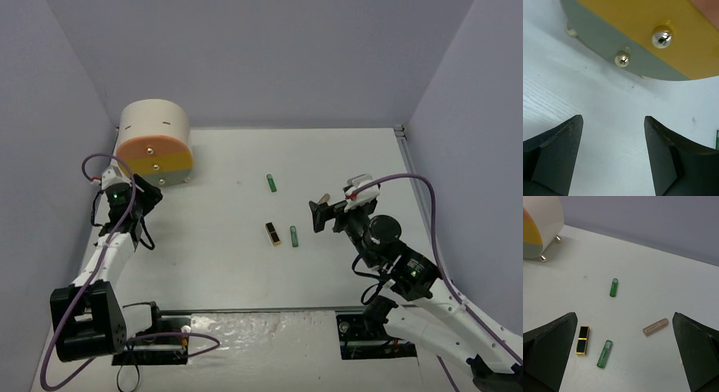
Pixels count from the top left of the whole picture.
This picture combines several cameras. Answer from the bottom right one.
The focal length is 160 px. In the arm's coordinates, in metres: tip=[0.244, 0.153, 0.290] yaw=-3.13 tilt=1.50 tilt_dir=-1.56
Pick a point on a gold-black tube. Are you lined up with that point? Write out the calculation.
Gold-black tube: at (582, 340)
Going straight down, the gripper lands at: (620, 375)
Error right in the picture: about -0.098 m
Error up in the picture: about 0.077 m
Picture right, in the arm's axes = (cos(yaw), sin(yaw)) = (cos(-3.13), sin(-3.13)) = (-1.000, -0.012)
Picture up, in the arm's axes = (-sin(yaw), cos(yaw)) = (0.012, -1.000)
Move = error right * picture right + error up * picture up = -0.098 * (-1.000, -0.012) + 0.077 * (0.012, -1.000) = (0.099, -0.076) m
Goal = tip + move = (0.244, 0.153) + (0.099, -0.076) = (0.343, 0.077) m
Length of the move = sqrt(0.099^2 + (-0.076)^2) = 0.125 m
Lined up (within 0.02 m)? 0.125 >= 0.02, so no
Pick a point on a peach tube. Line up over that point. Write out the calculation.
Peach tube: at (655, 326)
Going straight down, the gripper lands at: (620, 375)
Error right in the picture: about 0.096 m
Error up in the picture: about 0.122 m
Picture right, in the arm's axes = (cos(yaw), sin(yaw)) = (cos(-3.13), sin(-3.13)) = (-1.000, -0.012)
Picture up, in the arm's axes = (-sin(yaw), cos(yaw)) = (0.012, -1.000)
Move = error right * picture right + error up * picture up = 0.096 * (-1.000, -0.012) + 0.122 * (0.012, -1.000) = (-0.095, -0.123) m
Goal = tip + move = (0.244, 0.153) + (-0.095, -0.123) = (0.149, 0.030) m
Length of the move = sqrt((-0.095)^2 + (-0.123)^2) = 0.155 m
Lined up already (within 0.02 m)? 0.155 >= 0.02, so no
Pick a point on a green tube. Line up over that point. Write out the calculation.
Green tube: at (613, 288)
Going straight down, the gripper lands at: (620, 375)
Error right in the picture: about -0.026 m
Error up in the picture: about 0.257 m
Picture right, in the arm's axes = (cos(yaw), sin(yaw)) = (cos(-3.13), sin(-3.13)) = (-1.000, -0.012)
Picture up, in the arm's axes = (-sin(yaw), cos(yaw)) = (0.012, -1.000)
Move = error right * picture right + error up * picture up = -0.026 * (-1.000, -0.012) + 0.257 * (0.012, -1.000) = (0.029, -0.257) m
Goal = tip + move = (0.244, 0.153) + (0.029, -0.257) = (0.273, -0.104) m
Length of the move = sqrt(0.029^2 + (-0.257)^2) = 0.259 m
Lined up already (within 0.02 m)? 0.259 >= 0.02, so no
